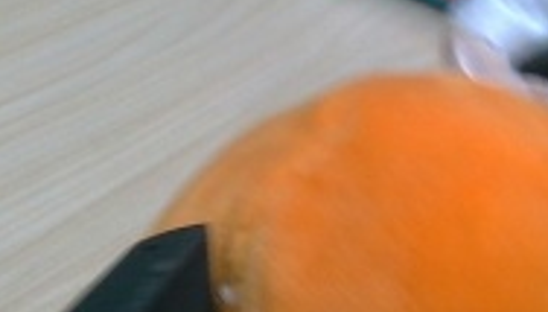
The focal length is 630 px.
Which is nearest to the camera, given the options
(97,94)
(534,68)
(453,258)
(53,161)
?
(453,258)

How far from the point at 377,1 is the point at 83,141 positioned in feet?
0.57

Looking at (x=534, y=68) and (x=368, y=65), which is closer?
(x=534, y=68)

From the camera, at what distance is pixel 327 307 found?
8.5 centimetres

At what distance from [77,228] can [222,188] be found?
5.69 inches

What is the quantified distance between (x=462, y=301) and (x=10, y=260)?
0.18 meters

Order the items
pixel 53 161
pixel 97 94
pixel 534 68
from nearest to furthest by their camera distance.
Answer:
pixel 534 68 < pixel 53 161 < pixel 97 94

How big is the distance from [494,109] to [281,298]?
0.151 ft

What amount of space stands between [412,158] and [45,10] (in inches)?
11.97

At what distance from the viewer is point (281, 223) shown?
94mm

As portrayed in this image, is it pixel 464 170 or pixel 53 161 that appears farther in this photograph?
pixel 53 161

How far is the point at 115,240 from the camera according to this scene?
23.0 cm

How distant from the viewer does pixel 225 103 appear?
28.8 centimetres

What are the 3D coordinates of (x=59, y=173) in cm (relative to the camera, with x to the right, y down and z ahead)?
(-8.0, 0.8, 25.9)

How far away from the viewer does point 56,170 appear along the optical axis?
0.26m

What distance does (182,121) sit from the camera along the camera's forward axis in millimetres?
280

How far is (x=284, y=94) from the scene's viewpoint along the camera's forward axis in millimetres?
291

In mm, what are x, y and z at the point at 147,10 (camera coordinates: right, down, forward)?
(-63, -74, 351)

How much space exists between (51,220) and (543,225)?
0.633 ft

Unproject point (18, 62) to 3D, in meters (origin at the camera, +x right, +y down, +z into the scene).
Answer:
(-0.114, -0.041, 0.319)

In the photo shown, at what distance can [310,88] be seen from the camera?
294 millimetres

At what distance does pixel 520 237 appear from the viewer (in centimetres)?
8.6
